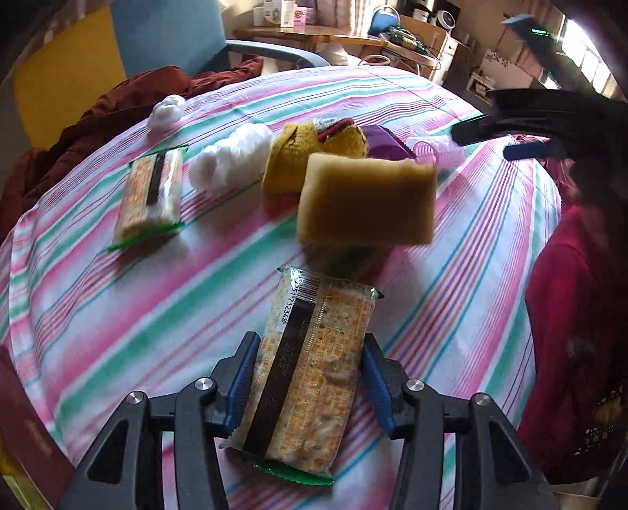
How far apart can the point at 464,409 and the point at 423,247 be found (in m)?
0.12

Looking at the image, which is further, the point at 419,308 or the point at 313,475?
the point at 419,308

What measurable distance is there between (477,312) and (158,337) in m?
0.21

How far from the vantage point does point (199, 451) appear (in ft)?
0.15

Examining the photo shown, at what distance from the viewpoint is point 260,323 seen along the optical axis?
0.13 metres

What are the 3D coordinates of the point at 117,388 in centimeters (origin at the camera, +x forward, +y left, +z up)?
(9.8, 11.4, -6.7)

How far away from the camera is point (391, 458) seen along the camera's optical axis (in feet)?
0.32

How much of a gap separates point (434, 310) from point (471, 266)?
0.188 feet

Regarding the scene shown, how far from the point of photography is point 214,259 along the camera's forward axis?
0.470 feet

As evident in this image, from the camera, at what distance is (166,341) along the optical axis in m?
0.12

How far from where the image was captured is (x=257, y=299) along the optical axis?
134 mm

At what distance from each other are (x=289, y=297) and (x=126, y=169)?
0.724ft

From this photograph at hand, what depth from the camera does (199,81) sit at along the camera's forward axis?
12.23 inches

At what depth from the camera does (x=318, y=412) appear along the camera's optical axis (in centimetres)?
8.9

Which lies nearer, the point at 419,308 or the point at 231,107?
the point at 419,308

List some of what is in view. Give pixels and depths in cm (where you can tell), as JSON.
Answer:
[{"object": "yellow sponge", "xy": [365, 200]}, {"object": "small cotton ball", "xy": [169, 112], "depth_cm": 17.9}, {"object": "cracker packet", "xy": [314, 373], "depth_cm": 9.7}, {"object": "white cotton wad", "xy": [232, 157], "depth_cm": 14.5}, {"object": "dark red book", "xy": [28, 432]}]

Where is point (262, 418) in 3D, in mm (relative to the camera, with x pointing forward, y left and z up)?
(86, 19, -59)

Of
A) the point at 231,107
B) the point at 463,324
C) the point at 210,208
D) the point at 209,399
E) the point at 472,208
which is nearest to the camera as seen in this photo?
the point at 209,399
